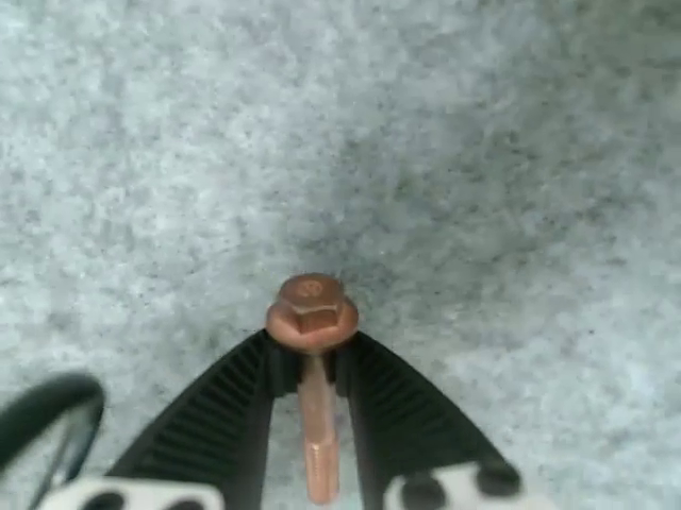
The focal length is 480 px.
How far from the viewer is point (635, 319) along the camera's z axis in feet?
0.467

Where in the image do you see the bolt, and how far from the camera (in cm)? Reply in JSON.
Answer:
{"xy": [311, 317], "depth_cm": 10.8}

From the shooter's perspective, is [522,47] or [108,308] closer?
[522,47]

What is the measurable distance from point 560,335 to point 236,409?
9.9cm

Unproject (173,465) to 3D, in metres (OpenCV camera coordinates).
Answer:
(-0.027, 0.035, 0.080)

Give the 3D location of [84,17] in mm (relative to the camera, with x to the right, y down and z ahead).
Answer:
(-56, -52, 106)

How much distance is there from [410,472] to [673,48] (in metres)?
0.111

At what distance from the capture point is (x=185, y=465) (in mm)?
80

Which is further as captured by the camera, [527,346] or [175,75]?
[527,346]

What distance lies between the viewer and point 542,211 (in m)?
0.128

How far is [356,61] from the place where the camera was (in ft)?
0.364

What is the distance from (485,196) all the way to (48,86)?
10.9 cm

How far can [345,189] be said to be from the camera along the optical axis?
0.407 feet

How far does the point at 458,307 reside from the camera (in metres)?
0.140

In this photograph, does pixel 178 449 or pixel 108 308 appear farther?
pixel 108 308

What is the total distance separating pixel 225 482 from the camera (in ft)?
0.255

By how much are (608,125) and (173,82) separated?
0.105m

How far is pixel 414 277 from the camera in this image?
13.5 cm
